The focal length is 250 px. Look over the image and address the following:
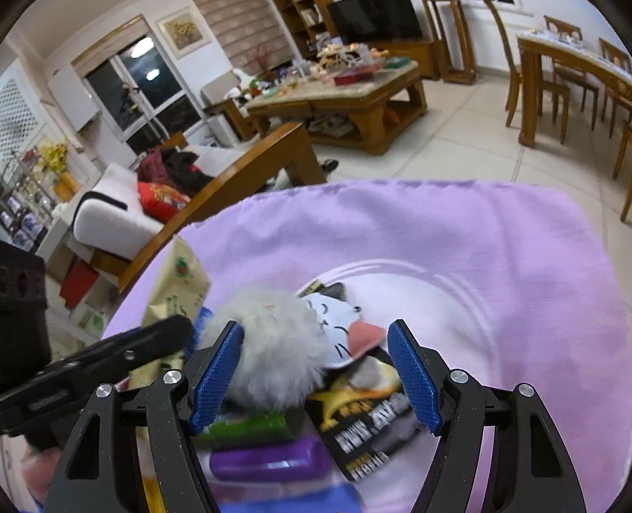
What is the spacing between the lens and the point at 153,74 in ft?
6.855

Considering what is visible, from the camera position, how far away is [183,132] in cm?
272.1

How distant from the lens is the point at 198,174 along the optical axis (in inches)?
43.87

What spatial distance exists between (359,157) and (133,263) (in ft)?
4.601

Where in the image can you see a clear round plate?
(455, 285)

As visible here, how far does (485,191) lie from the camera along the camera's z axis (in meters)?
0.174

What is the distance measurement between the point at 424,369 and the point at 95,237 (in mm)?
883

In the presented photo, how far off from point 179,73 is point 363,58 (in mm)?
2453

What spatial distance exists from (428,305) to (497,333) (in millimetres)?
52

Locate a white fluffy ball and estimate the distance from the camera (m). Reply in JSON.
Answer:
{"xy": [270, 351], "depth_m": 0.109}

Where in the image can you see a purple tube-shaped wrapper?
(270, 462)

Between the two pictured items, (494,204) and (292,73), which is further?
(292,73)

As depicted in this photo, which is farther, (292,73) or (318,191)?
(292,73)

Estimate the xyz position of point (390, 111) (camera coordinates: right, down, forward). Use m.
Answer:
(0.501, -0.970, 1.461)

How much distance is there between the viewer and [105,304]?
3.392 feet

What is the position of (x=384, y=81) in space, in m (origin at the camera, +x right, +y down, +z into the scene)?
(0.410, -1.050, 1.230)

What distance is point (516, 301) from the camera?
12.4 centimetres

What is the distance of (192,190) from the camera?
3.498ft

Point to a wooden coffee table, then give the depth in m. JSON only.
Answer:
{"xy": [352, 96], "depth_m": 1.221}

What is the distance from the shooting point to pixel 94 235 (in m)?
0.567

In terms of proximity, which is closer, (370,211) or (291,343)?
(291,343)
